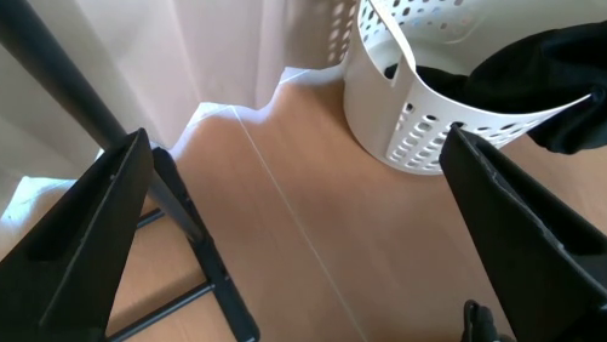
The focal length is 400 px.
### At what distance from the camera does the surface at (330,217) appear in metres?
0.790 metres.

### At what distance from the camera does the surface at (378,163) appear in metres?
0.840 metres.

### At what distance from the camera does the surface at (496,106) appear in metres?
0.664 metres.

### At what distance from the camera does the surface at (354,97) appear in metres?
0.733 metres.

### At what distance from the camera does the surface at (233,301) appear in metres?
0.692 metres.

